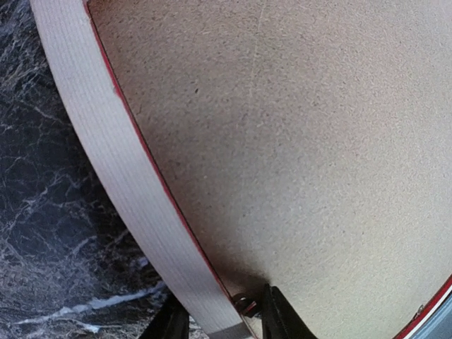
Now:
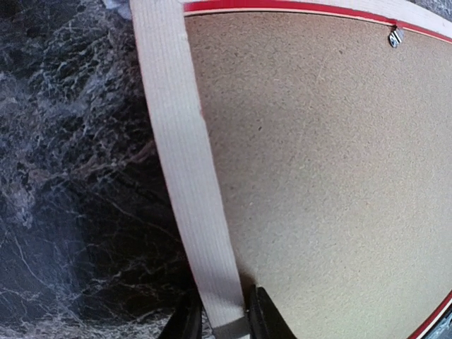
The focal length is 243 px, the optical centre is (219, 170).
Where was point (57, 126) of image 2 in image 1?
out of view
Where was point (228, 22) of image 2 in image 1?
out of view
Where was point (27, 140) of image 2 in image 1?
out of view
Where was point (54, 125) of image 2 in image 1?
out of view
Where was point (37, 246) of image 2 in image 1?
out of view
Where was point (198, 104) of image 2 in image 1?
moved
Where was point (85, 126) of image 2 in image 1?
[14, 40]
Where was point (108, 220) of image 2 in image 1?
[32, 127]
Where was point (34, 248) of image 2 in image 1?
out of view
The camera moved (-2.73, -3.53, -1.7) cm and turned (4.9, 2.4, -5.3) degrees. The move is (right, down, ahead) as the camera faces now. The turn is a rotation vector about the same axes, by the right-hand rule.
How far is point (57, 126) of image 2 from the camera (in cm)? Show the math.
Same point in image 1: out of view, so can't triangulate
Depth by eye ≈ 7.4 cm
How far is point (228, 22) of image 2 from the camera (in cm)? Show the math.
Same point in image 1: out of view, so can't triangulate
Depth by eye ≈ 8.2 cm
